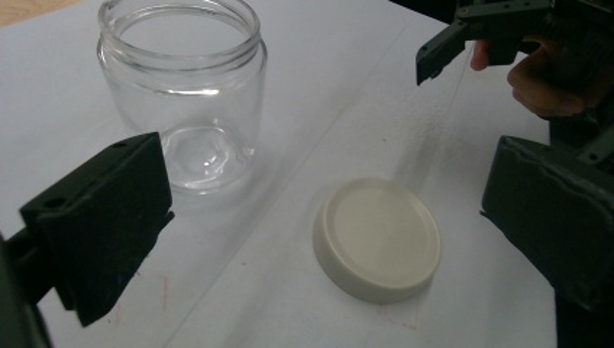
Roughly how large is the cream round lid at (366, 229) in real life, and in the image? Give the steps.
Actual size ≈ 7.6 cm
Edges: (336, 193), (417, 290)
Apparent size = √((417 - 336)² + (290 - 193)²) = 126 px
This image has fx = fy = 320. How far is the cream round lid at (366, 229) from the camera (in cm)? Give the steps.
Distance = focal length · actual size / apparent size = 320 · 7.6 / 126 = 19.3 cm
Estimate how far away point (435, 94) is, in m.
0.345
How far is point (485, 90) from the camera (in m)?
0.370
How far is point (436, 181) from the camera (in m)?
0.264
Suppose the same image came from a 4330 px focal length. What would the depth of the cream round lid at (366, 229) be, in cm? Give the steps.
Distance = focal length · actual size / apparent size = 4330 · 7.6 / 126 = 261.2 cm
